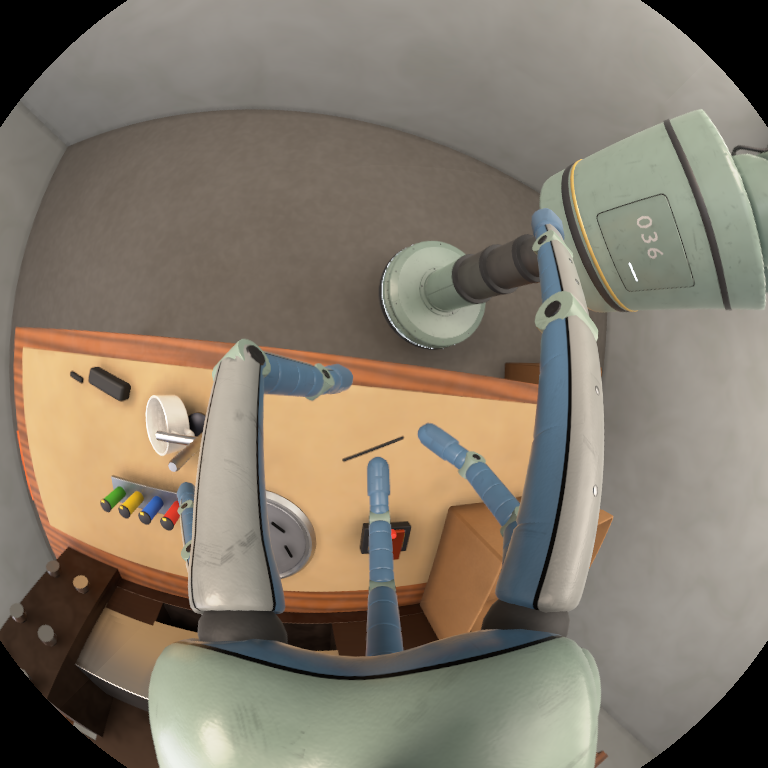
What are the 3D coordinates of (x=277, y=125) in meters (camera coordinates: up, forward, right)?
(1.381, 0.950, -0.569)

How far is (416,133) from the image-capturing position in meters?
1.133

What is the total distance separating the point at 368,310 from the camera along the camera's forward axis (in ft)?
3.999

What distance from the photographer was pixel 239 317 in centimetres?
107.0

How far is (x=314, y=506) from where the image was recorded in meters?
0.512

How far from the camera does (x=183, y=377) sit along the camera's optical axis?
417mm

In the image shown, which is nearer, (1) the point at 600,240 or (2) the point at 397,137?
(1) the point at 600,240

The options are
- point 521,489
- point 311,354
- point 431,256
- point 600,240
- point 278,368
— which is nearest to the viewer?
point 278,368

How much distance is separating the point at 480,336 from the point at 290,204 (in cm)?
115.6

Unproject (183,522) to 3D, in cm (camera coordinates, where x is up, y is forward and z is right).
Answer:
(-7.6, 11.1, -10.9)

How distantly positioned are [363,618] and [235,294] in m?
1.275

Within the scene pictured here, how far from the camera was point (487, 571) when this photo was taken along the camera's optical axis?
420mm

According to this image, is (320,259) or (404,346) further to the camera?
(404,346)

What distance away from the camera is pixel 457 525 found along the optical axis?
1.801ft

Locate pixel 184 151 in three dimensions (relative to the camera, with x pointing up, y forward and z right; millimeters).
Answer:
(1239, 830, -1063)

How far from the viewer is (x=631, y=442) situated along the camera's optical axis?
1.428m

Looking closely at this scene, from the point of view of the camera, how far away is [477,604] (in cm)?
41.5

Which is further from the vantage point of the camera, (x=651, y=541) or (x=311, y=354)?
(x=651, y=541)

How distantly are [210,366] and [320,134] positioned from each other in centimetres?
141.2

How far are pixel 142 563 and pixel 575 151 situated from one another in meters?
2.474

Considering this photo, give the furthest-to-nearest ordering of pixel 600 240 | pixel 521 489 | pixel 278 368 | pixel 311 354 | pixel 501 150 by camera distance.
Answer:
pixel 501 150, pixel 521 489, pixel 311 354, pixel 600 240, pixel 278 368

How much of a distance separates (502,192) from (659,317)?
141.8 cm

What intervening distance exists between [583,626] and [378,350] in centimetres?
276.9
